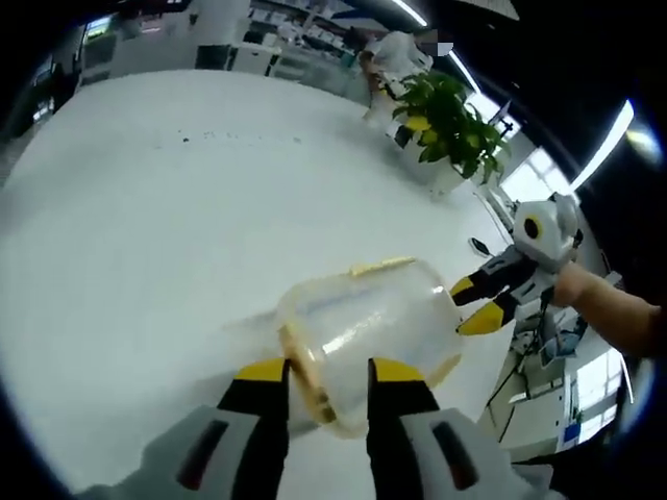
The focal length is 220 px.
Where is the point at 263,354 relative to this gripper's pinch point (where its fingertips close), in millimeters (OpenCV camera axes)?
(-53, 29, 41)

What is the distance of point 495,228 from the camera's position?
928 millimetres

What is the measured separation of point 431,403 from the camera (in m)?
0.064

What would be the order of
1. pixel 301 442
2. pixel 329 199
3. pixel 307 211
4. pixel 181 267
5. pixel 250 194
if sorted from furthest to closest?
pixel 329 199
pixel 307 211
pixel 250 194
pixel 181 267
pixel 301 442

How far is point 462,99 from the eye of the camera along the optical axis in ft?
1.258

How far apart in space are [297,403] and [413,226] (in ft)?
1.190

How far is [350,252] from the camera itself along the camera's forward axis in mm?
280

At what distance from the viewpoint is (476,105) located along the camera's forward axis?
11.624 feet

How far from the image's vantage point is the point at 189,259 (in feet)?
0.574

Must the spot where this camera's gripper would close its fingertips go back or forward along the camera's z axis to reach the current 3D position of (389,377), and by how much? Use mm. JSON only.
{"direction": "back", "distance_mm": 34}

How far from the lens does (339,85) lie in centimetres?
220.0

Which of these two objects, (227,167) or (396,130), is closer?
(227,167)

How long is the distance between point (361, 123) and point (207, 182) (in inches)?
25.31

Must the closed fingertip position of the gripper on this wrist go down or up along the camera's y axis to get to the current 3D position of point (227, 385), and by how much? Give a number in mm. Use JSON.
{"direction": "down", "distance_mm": 48}

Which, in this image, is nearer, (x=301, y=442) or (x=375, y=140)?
(x=301, y=442)

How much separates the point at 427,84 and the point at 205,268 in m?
0.601

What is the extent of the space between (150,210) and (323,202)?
230 millimetres

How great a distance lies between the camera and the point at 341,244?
0.280m

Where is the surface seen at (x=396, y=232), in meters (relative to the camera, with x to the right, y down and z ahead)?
(0.112, -0.044, 0.360)

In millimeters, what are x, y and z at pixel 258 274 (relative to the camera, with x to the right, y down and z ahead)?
(-68, 15, 204)

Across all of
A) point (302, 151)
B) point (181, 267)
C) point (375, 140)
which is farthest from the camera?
point (375, 140)

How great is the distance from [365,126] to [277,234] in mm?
647

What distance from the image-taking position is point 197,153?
24.7 cm

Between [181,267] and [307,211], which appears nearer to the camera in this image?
[181,267]

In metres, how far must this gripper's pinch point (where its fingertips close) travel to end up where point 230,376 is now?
0.088

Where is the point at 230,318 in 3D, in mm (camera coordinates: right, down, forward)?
(-84, 50, 169)

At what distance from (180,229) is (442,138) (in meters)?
0.557
